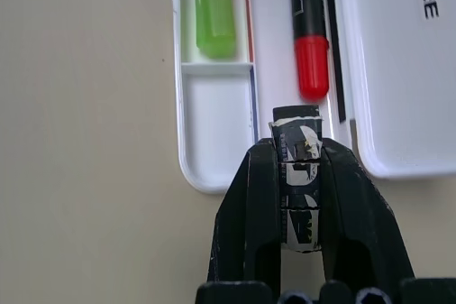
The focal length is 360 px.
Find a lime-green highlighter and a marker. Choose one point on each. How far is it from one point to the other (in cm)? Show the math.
Lime-green highlighter: at (214, 9), depth ~ 17.0 cm
Marker: at (311, 42), depth ~ 18.2 cm
Gap in the image plane ~ 4.9 cm
Depth gap = 18.2 - 17.0 = 1.2 cm
Distance = sqrt(gap in the image plane**2 + depth gap**2) = sqrt(4.9**2 + 1.2**2) = 5.0 cm
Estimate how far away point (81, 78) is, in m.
0.171
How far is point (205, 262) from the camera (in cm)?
17.0
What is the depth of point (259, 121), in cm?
18.0
